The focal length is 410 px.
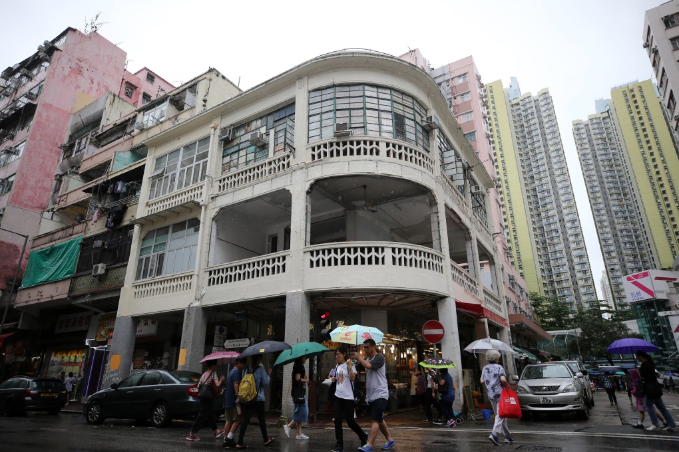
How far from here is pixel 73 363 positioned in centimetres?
2288

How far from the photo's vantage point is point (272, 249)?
18.2 meters

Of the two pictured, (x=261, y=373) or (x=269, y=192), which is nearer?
(x=261, y=373)

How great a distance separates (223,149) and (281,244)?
15.7 feet

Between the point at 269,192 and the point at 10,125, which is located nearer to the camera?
the point at 269,192

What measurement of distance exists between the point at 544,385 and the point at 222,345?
1098 centimetres

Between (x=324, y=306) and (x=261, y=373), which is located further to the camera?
(x=324, y=306)

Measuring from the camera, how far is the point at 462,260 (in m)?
24.9

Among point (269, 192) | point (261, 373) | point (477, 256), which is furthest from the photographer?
point (477, 256)

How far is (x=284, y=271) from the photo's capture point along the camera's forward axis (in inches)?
538

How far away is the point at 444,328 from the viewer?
1317cm

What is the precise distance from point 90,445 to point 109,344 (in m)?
13.8

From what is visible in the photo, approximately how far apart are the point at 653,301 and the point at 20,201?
6212 cm

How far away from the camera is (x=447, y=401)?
10.9 m

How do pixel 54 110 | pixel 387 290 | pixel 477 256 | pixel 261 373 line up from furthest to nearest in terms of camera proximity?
pixel 54 110, pixel 477 256, pixel 387 290, pixel 261 373

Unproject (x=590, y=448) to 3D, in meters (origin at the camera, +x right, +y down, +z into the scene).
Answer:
(3.76, 3.34, 6.17)

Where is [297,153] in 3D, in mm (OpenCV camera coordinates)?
(-1514, -2587, 14719)

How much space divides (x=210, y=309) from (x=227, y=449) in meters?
8.97

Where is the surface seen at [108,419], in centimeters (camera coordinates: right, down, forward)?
(-745, 623, 1324)

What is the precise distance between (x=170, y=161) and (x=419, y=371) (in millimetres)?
14701

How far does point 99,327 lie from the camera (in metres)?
20.6

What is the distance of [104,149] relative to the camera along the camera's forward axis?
78.7 ft

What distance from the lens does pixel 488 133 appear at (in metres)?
48.0
